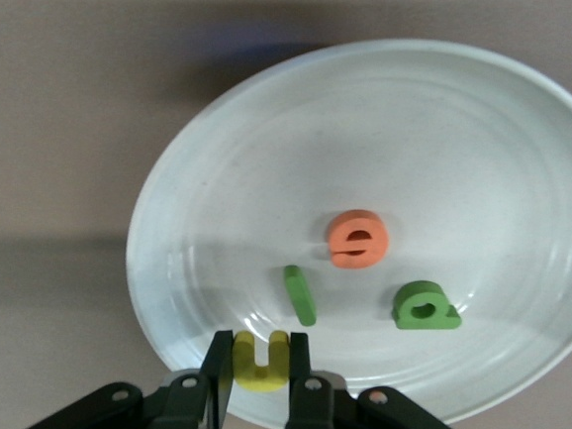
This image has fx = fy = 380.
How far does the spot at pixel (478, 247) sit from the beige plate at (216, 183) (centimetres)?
11.9 cm
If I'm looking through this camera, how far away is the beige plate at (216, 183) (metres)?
0.154 m
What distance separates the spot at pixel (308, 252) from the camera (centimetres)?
17.2 cm
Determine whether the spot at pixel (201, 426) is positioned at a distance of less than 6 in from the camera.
yes
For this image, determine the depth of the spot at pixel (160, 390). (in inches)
4.7 in
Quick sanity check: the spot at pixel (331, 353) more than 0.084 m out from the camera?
yes
